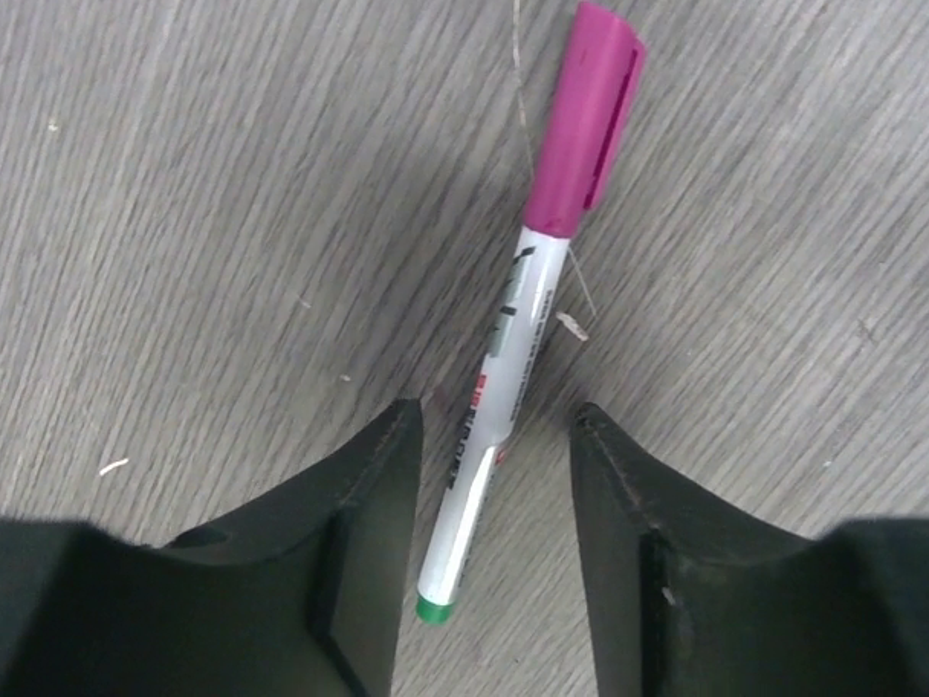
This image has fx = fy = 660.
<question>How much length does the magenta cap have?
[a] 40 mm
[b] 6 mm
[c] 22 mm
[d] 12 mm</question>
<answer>a</answer>
